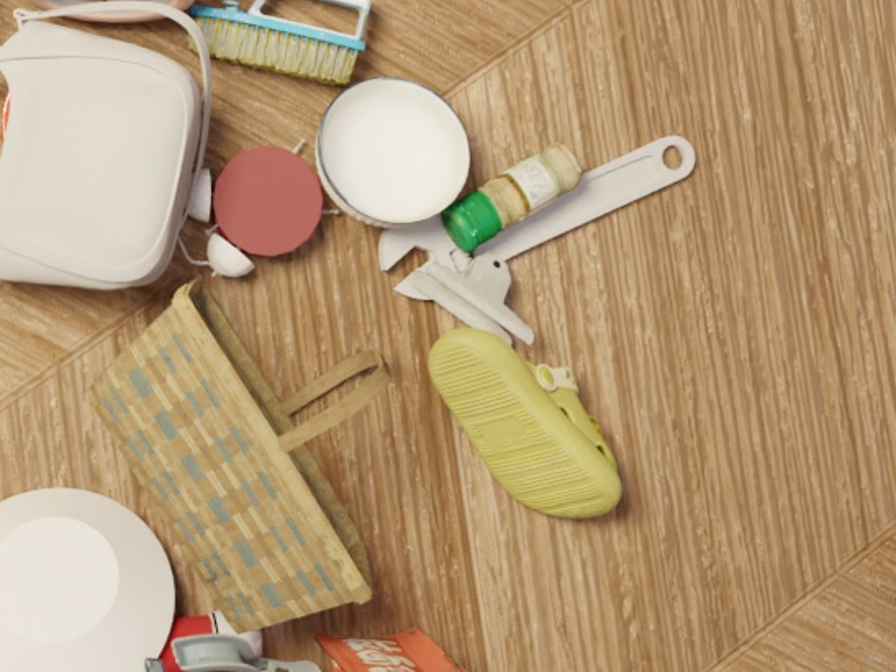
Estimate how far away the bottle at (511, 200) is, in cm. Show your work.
Edge pixels: (449, 237), (574, 156)
Real size across the line of sight ≈ 11.5 cm
Size in the image = √((574 − 449)² + (237 − 156)²) = 149 px
Focal length ≈ 1500 px
Distance from the camera = focal length × real size / size in the image = 1500 × 11.5 / 149 = 115.8 cm
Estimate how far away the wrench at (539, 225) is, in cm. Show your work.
Edge pixels: (380, 267), (697, 160)
Real size across the line of sight ≈ 26.7 cm
Size in the image = √((697 − 380)² + (267 − 160)²) = 335 px
Distance from the camera = focal length × real size / size in the image = 1500 × 26.7 / 335 = 119.6 cm
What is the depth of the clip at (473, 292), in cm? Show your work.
Edge pixels: (399, 283), (535, 339)
Real size across the line of sight ≈ 11.3 cm
Size in the image = √((535 − 399)² + (339 − 283)²) = 147 px
Distance from the camera = focal length × real size / size in the image = 1500 × 11.3 / 147 = 115.3 cm
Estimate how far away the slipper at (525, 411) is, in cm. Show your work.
Edge pixels: (467, 327), (592, 518)
Real size across the line of sight ≈ 17.6 cm
Size in the image = √((592 − 467)² + (518 − 327)²) = 228 px
Distance from the camera = focal length × real size / size in the image = 1500 × 17.6 / 228 = 115.8 cm
